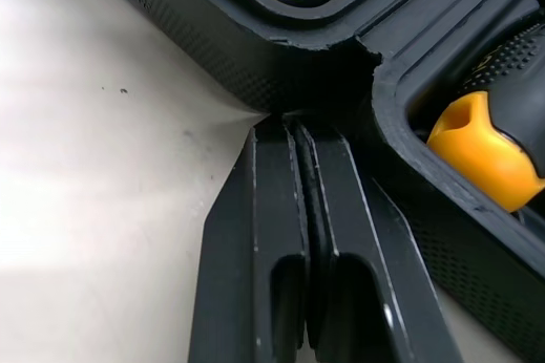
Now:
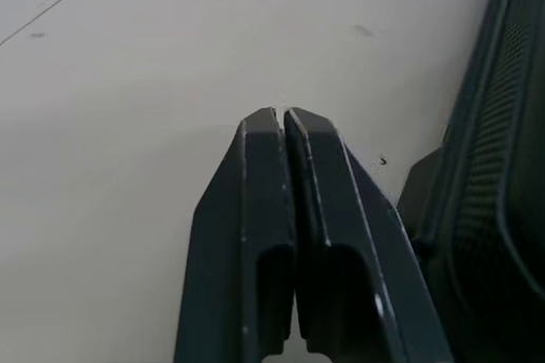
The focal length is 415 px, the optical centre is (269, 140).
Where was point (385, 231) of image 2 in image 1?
on the gripper
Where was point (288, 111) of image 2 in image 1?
on the gripper
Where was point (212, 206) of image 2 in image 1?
on the gripper
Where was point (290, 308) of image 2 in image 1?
on the gripper
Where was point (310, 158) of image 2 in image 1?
on the gripper
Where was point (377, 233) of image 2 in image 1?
on the gripper
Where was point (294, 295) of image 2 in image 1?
on the gripper
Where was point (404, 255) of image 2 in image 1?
on the gripper
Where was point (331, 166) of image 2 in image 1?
on the gripper
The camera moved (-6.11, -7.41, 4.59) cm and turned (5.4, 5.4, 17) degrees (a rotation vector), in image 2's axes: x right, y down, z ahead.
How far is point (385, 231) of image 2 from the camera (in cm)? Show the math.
Same point in image 1: it moves with the camera, so can't triangulate
Depth ≈ 6.0 cm
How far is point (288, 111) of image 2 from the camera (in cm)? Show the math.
Same point in image 1: it moves with the camera, so can't triangulate
Depth ≈ 8.7 cm
